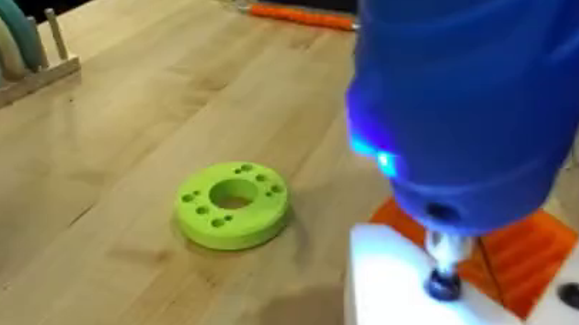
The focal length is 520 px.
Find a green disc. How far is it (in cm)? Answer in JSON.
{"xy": [233, 198], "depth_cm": 41.9}
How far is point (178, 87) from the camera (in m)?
0.576
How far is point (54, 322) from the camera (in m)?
0.326
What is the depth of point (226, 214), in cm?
38.3
